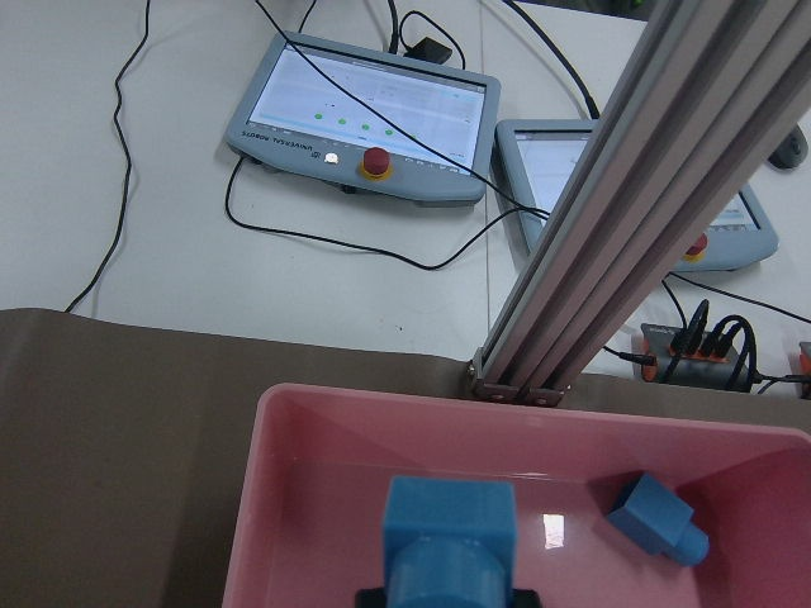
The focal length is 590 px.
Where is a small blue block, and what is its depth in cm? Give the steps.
Location: (651, 516)
Opposite edges: (644, 548), (682, 500)
Size in pixels = sqrt((682 - 644)**2 + (548 - 500)**2) = 61 px
True size ~ 4.1 cm
Distance = focal length * true size / size in pixels = 590 * 4.1 / 61 = 39.7 cm
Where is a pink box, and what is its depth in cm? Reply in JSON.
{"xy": [327, 446], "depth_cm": 38.1}
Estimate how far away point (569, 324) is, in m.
0.352
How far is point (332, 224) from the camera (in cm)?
65.1
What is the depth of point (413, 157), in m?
0.675
